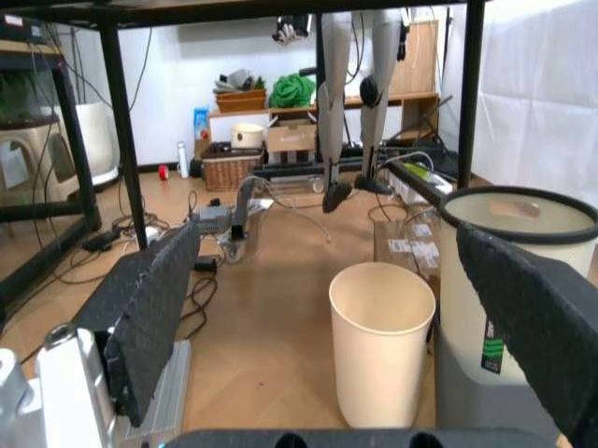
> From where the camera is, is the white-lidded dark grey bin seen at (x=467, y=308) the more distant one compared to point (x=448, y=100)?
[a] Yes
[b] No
[b]
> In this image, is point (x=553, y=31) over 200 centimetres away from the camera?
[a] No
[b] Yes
[a]
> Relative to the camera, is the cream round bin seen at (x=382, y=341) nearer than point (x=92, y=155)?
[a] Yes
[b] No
[a]
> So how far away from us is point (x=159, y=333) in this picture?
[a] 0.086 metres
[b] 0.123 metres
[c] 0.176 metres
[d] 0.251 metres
[a]
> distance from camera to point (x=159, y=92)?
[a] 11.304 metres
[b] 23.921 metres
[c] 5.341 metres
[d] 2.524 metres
[d]
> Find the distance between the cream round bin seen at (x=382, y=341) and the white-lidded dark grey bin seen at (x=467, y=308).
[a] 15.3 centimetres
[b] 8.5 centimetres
[a]
